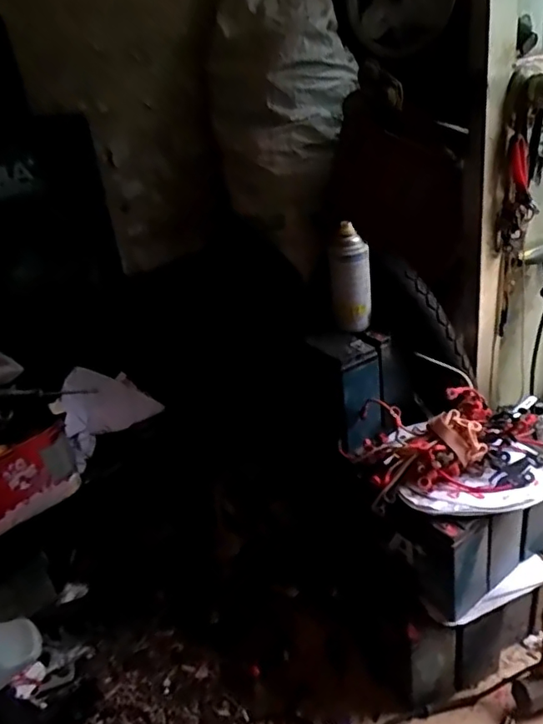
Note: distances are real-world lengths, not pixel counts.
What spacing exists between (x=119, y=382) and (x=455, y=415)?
0.742 metres

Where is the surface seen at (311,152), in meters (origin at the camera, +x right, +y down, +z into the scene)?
(0.093, -0.481, 1.270)

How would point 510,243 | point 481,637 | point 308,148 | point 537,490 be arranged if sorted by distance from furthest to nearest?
point 308,148 → point 510,243 → point 481,637 → point 537,490

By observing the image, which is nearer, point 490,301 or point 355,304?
point 355,304

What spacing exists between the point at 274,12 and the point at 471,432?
1106 millimetres

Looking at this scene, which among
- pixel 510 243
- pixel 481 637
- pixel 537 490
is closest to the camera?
pixel 537 490

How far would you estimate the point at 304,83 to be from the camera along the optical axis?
1249mm

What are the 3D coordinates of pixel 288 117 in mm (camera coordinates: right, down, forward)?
(39, -557, 1260)

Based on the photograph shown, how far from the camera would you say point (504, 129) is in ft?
2.827

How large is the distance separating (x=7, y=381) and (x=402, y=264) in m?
0.700

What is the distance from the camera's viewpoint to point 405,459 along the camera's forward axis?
82.7cm

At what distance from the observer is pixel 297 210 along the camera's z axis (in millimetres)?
1315

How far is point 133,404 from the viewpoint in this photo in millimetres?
1246

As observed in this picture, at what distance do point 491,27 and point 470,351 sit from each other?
0.530 m

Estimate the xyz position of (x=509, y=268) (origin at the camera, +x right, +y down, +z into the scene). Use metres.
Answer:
(0.427, -0.168, 0.981)

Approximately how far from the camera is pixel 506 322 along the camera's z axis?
107.4 cm

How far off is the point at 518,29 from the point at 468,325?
480 mm

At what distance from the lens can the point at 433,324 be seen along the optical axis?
2.938 feet

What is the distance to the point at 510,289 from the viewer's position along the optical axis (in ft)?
3.300

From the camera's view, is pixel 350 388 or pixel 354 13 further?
pixel 354 13

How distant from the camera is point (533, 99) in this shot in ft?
2.691

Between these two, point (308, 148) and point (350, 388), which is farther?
point (308, 148)

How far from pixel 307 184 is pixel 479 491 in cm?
80.3
